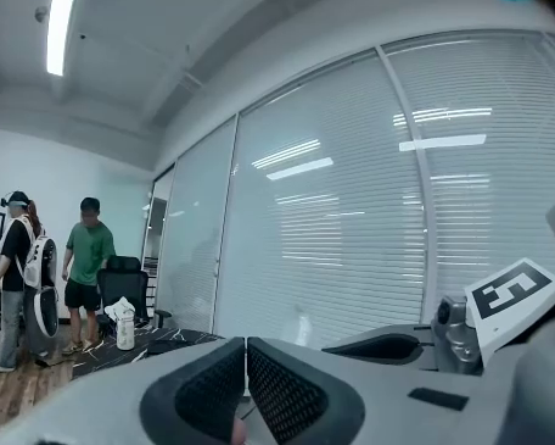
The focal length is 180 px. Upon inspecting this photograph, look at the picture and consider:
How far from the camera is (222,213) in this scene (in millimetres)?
1222

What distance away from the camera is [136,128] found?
2.420 m

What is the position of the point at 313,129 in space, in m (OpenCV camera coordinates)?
(0.204, -0.504, 0.980)

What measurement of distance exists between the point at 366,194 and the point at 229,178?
895mm

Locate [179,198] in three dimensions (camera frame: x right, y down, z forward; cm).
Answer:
(-99.3, -27.4, 172.4)

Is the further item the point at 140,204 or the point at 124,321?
the point at 140,204

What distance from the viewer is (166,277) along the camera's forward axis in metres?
1.548

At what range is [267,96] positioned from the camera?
126.1 cm

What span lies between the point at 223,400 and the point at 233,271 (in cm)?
103.3

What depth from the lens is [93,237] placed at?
4.034 feet

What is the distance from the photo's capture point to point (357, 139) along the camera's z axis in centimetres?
82.4

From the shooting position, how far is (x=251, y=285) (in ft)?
3.137

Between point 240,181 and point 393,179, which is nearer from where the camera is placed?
point 393,179

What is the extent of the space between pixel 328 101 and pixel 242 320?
1314 millimetres

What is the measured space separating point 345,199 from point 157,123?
3.522m

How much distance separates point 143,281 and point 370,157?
6.844 ft

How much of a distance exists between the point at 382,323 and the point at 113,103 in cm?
407.5

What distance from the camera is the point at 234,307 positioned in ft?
3.217

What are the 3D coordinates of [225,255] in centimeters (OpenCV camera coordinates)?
(-32.7, 20.8, 112.2)

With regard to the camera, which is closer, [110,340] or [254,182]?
[110,340]

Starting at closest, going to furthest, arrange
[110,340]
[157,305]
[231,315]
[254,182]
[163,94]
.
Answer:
[110,340]
[231,315]
[254,182]
[157,305]
[163,94]

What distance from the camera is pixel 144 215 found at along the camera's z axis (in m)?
2.387

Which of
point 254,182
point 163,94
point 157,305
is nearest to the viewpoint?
point 254,182
